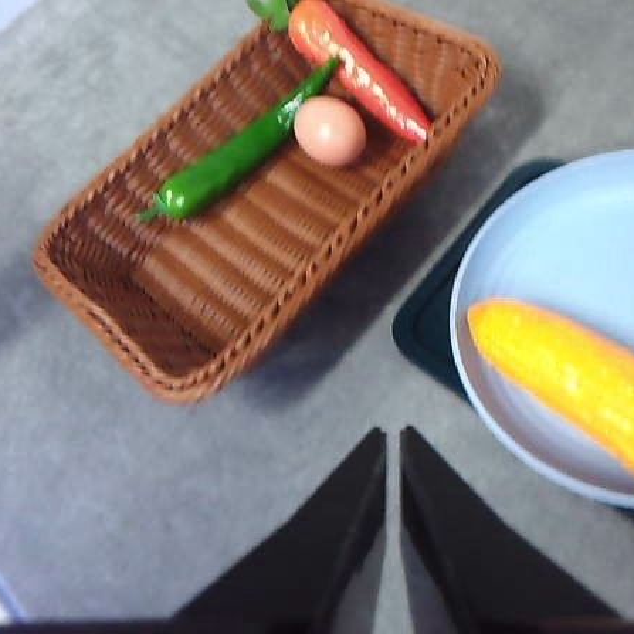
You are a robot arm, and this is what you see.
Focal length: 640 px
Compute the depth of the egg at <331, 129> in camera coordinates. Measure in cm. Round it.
around 42 cm
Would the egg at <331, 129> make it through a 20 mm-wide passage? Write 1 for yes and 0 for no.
0
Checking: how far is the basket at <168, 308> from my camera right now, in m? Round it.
around 0.44 m
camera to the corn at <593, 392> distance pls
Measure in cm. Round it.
around 30 cm
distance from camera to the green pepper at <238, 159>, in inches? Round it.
around 18 in
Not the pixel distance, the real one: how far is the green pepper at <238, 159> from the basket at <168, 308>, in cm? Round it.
around 11 cm
